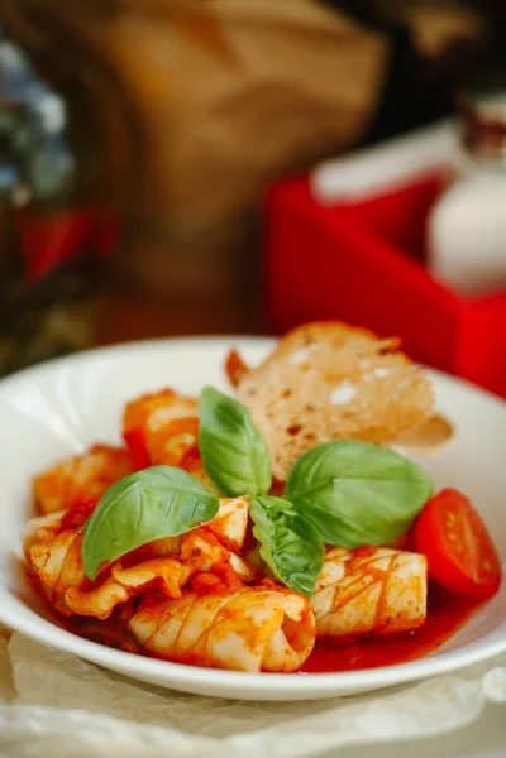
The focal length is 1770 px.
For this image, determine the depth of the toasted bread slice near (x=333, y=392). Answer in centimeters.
64.9
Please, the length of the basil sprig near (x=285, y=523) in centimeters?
10.9
